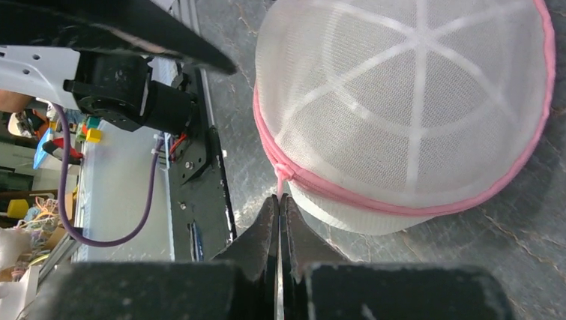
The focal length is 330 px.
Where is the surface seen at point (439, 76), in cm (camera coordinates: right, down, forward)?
(6.7, -3.6, 13.9)

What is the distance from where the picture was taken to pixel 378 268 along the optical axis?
0.110ft

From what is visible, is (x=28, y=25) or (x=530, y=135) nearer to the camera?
(x=28, y=25)

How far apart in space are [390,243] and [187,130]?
322mm

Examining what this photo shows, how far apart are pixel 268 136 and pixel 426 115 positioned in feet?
0.238

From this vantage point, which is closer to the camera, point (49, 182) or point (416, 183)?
point (416, 183)

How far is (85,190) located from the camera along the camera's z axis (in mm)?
779

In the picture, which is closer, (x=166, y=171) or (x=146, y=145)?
(x=166, y=171)

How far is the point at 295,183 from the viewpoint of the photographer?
0.498 feet

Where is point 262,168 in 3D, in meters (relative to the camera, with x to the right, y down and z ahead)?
(-0.022, 0.009, 0.338)

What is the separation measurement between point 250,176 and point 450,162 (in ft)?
0.771

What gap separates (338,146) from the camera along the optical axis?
14.6 centimetres

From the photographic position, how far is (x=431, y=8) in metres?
0.147

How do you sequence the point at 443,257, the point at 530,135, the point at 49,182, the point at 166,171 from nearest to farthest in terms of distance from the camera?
the point at 530,135
the point at 443,257
the point at 166,171
the point at 49,182

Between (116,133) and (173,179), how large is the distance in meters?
0.337

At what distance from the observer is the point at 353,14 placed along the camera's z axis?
158 mm

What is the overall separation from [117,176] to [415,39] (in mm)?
639

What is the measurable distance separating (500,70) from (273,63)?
10.6 cm

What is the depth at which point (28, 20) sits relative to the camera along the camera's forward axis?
132 mm

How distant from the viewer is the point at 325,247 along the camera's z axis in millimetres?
87

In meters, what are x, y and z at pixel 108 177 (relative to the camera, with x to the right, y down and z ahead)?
(-0.369, 0.037, 0.682)

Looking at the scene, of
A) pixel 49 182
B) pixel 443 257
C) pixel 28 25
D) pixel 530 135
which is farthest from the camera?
pixel 49 182

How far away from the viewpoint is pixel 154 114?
414 mm
